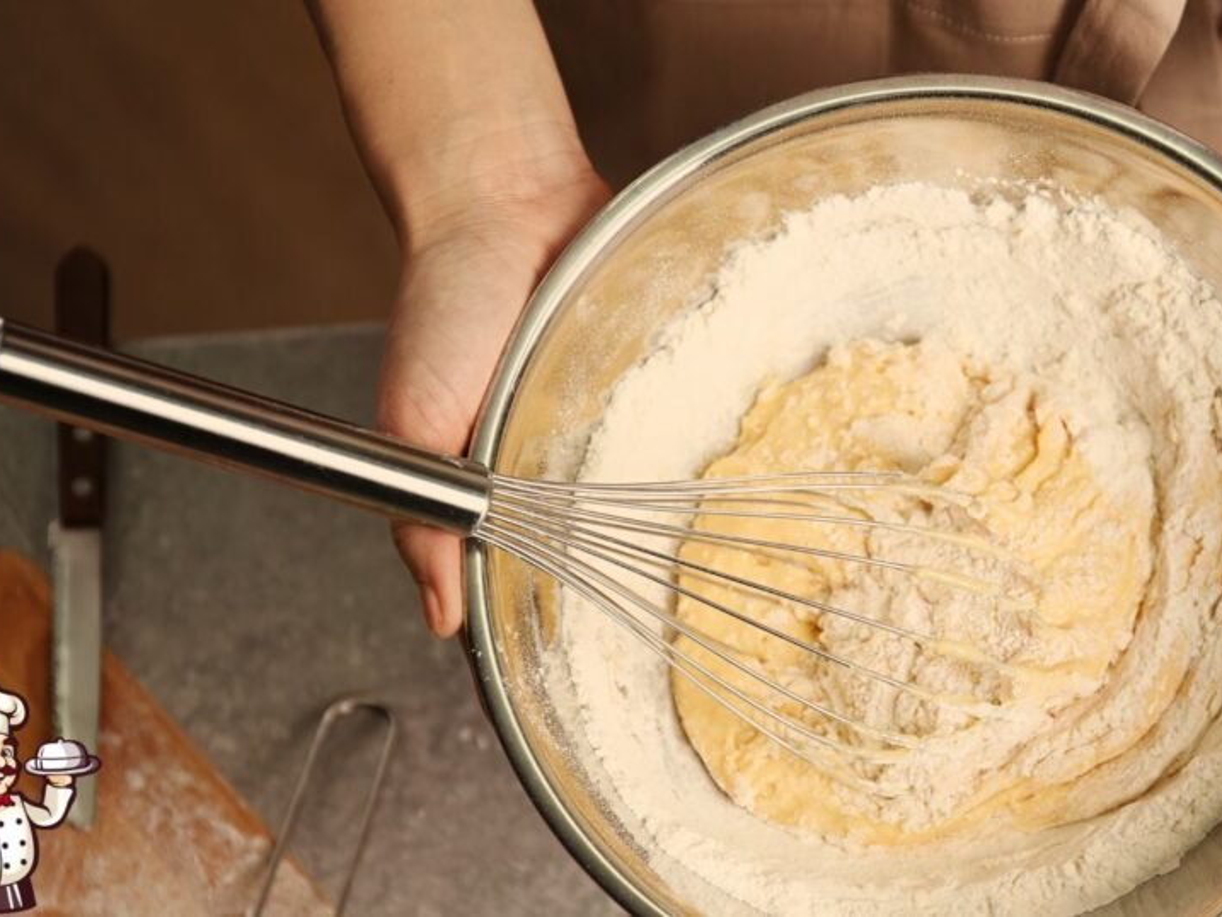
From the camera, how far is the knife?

I'd say 25.7 in.

